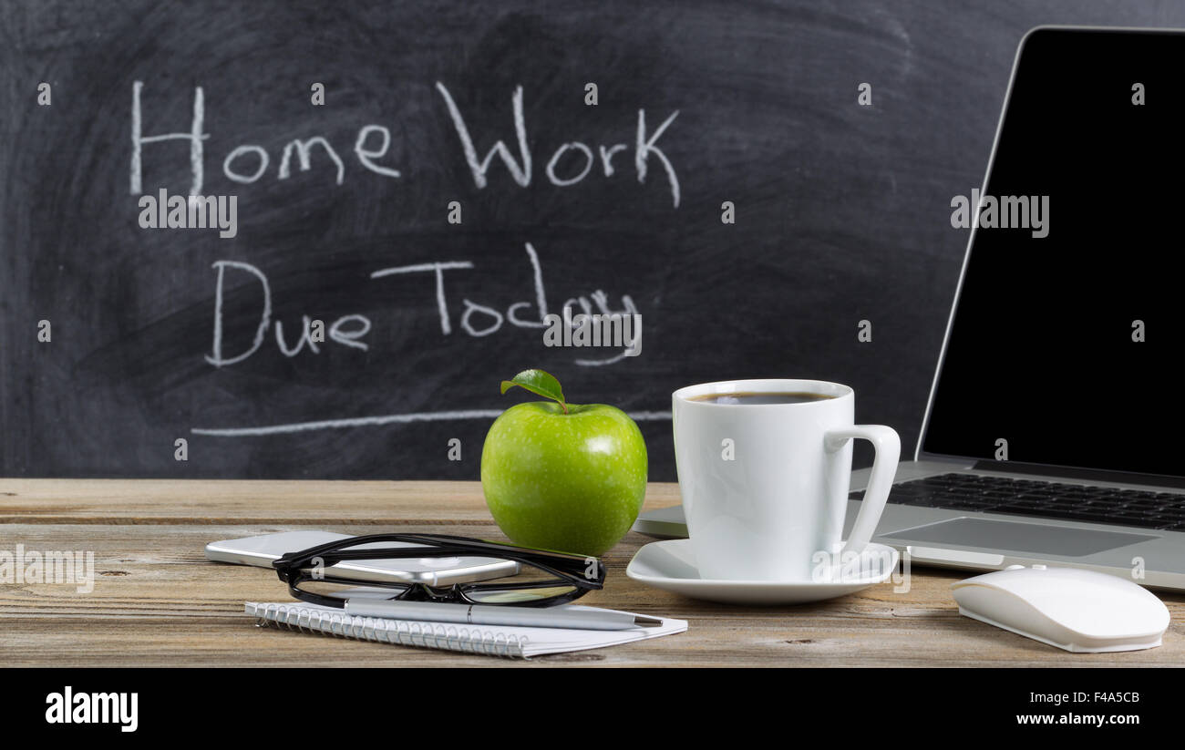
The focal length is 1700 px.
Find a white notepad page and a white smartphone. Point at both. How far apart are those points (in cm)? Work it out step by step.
White notepad page: pixel (454, 631), depth ~ 68.8 cm
White smartphone: pixel (363, 569), depth ~ 79.7 cm
Offset in the image plane ~ 5.3 cm
Depth offset = 79.7 - 68.8 = 10.9 cm
Total distance = sqrt(offset in the image plane**2 + depth offset**2) = sqrt(5.3**2 + 10.9**2) = 12.1 cm
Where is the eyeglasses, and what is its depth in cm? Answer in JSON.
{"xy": [504, 591], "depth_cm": 76.9}
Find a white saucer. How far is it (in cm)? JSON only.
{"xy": [687, 580], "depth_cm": 74.9}
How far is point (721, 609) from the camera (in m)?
0.755
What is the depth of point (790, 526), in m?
0.749
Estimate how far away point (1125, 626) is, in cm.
67.3
